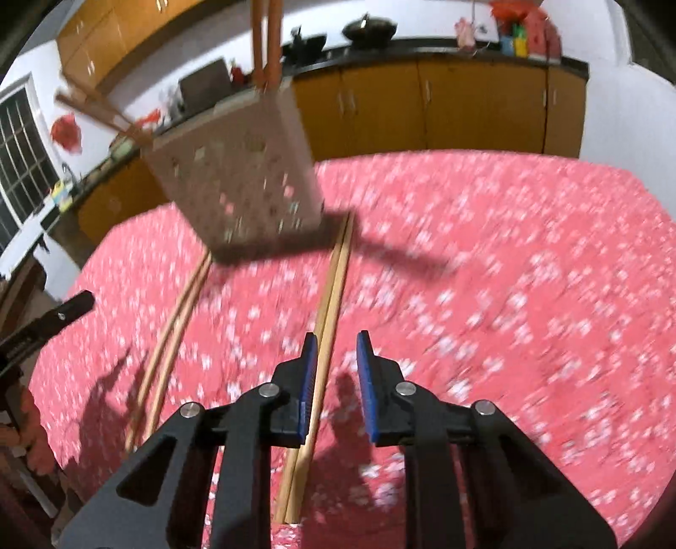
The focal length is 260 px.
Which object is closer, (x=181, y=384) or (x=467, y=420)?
(x=467, y=420)

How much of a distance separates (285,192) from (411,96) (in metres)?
1.238

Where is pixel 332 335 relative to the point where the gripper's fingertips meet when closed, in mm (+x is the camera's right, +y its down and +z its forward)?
(-5, 4, 42)

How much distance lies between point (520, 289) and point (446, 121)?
1330 millimetres

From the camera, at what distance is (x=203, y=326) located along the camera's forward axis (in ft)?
0.673

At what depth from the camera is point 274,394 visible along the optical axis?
0.246 ft

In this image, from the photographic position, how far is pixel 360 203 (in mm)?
274

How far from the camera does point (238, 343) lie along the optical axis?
18.6 centimetres

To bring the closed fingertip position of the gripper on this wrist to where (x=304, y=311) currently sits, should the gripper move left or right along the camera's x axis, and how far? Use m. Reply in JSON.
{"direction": "left", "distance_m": 0.026}

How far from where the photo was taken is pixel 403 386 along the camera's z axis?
0.079 meters

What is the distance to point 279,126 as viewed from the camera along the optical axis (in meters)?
0.155

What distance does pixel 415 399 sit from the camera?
0.073 m

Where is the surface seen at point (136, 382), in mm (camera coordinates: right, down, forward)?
(-189, 102, 175)

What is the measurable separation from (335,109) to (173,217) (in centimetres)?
107.1

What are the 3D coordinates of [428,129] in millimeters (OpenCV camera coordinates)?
(480, -763, 1167)

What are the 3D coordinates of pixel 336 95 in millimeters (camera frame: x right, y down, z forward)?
(-5, -877, 1065)

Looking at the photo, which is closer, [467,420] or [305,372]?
[467,420]

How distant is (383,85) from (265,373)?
1.325 m

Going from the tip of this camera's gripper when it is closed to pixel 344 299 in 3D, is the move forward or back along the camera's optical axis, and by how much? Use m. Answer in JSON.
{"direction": "forward", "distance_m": 0.064}

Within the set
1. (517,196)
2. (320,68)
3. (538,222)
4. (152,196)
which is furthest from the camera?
(152,196)

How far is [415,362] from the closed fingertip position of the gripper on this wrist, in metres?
0.053

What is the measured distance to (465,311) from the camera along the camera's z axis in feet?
0.533

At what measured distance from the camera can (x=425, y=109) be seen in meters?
1.080

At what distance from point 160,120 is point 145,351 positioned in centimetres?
220.4

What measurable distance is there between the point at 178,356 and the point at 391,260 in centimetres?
20.2

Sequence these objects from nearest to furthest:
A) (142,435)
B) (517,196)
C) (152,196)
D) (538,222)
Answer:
(142,435) < (538,222) < (517,196) < (152,196)

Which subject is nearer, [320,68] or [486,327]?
[486,327]
